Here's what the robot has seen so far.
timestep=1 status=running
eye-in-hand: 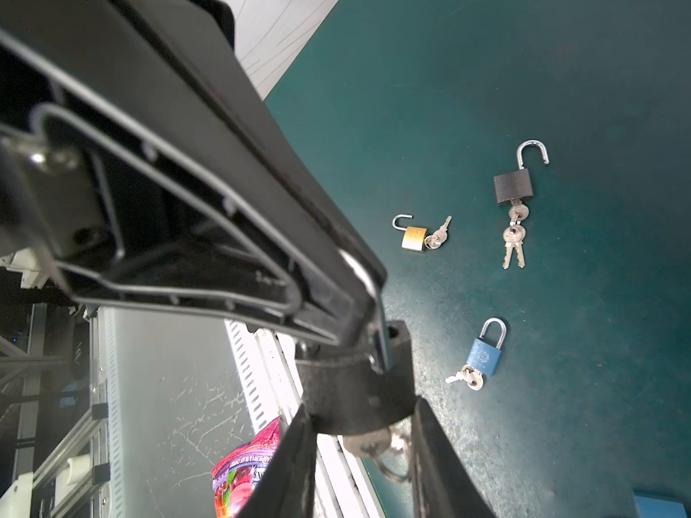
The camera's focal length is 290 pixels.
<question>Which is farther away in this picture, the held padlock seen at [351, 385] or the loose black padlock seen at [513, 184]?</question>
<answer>The loose black padlock</answer>
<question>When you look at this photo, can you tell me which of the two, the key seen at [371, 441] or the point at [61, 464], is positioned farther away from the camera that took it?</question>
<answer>The point at [61, 464]</answer>
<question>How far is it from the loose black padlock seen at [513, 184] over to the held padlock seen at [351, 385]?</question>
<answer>~0.277 metres</answer>
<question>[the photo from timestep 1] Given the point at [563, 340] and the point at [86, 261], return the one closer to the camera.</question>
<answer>The point at [86, 261]</answer>
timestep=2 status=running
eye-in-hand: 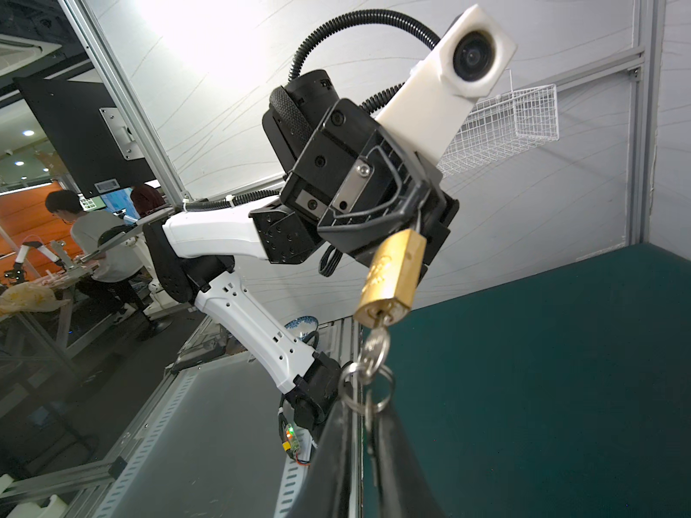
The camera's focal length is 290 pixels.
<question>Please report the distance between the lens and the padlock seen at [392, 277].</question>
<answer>~0.084 metres</answer>
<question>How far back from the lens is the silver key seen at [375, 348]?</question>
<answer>~0.083 metres</answer>
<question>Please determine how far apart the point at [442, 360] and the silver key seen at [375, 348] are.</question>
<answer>~0.558 metres</answer>
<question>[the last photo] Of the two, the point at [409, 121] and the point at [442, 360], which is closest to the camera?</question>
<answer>The point at [409, 121]</answer>
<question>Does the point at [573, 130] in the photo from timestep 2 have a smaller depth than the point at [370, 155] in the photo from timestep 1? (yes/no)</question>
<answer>No</answer>
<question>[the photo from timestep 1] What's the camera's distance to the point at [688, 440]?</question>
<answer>~0.188 metres</answer>
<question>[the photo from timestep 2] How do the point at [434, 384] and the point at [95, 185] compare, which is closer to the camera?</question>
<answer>The point at [434, 384]</answer>
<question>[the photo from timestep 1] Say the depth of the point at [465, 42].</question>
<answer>~0.354 metres</answer>
